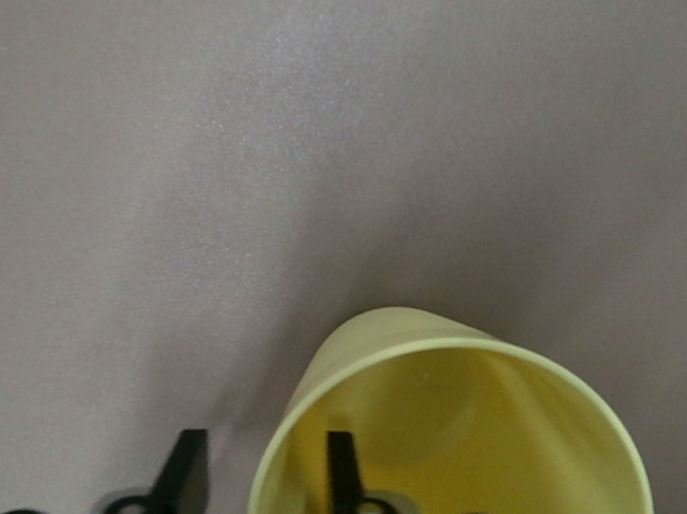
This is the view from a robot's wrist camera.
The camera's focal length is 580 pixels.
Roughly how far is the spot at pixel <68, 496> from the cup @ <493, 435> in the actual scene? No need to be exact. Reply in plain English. approx 14 cm
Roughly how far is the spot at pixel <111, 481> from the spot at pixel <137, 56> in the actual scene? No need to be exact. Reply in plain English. approx 14 cm
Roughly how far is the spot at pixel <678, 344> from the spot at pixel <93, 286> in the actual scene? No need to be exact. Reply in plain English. approx 19 cm
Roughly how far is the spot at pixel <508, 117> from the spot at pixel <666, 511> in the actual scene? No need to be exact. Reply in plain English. approx 14 cm
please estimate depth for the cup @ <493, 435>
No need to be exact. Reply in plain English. About 18 cm.
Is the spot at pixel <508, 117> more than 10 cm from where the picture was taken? yes
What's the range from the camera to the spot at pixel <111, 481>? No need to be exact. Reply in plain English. Close to 19 cm.
